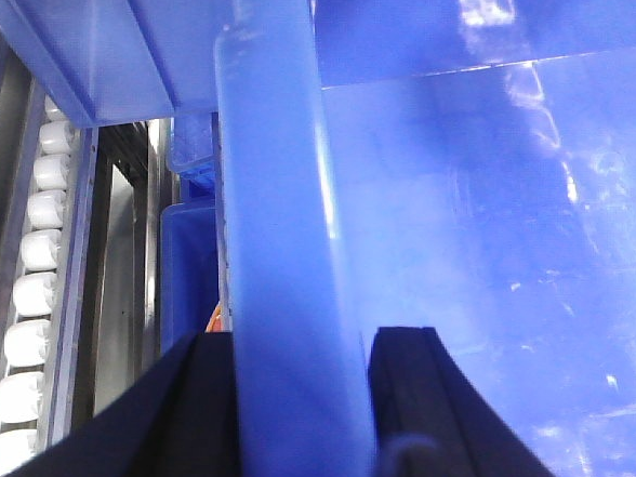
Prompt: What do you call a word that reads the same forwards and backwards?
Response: A palindrome

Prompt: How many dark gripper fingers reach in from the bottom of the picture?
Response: Two

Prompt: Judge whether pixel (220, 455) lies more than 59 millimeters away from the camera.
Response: Yep.

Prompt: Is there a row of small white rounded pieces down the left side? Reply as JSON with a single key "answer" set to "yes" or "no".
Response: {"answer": "yes"}

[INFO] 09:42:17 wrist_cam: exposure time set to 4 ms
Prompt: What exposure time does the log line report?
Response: 4 ms

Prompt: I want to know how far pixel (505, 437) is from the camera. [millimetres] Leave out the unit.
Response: 78

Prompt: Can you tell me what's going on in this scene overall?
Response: The view looks down past a gripper at shiny blue plastic surfaces that look like bins or containers. A long blue piece runs up the middle, and a metal rail with a line of white roller-like parts runs along the left. A small bit of something orange peeks out near the centre.

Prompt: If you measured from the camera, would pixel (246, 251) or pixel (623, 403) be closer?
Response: pixel (246, 251)

